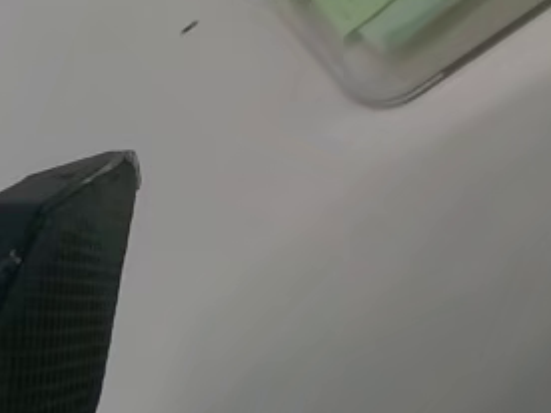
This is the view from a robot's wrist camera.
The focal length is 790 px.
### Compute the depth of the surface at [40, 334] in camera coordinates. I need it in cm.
7.4 cm.

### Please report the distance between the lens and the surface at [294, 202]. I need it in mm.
188 mm.

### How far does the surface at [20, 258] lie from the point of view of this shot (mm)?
71 mm.

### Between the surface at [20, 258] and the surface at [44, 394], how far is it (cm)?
1.4 cm.

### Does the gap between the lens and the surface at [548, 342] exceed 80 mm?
Yes.

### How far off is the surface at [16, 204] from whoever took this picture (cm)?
7.8 cm.

